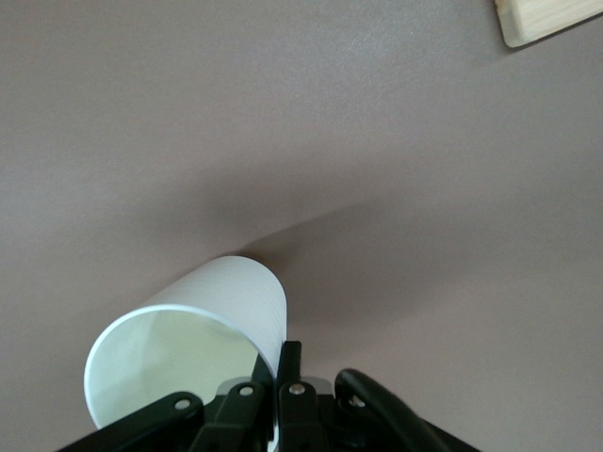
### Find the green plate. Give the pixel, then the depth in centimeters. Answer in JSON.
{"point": null, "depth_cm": null}

### How much distance separates the camera from the spot at (397,153)? Use centimeters. Roughly is fine. Answer in JSON.
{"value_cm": 20}

### Point to the cup. Answer in JSON.
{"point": [203, 324]}

